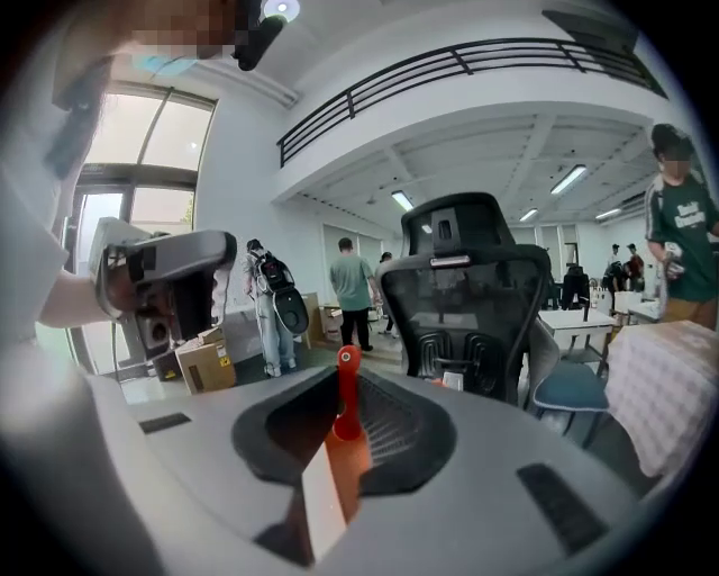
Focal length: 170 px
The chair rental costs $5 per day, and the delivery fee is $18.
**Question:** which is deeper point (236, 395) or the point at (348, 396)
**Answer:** the point at (348, 396)

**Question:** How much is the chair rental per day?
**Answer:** $5 per day

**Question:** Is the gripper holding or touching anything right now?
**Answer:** It appears to be holding a slim red-orange object with a rounded end and a small hole in it.

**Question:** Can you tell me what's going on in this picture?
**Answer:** A fisheye view from a gripper shows a bright white room with several people standing around, a black mesh office chair, tables and a railed balcony above.

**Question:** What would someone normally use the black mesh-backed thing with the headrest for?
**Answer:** Sitting on, usually at a desk.

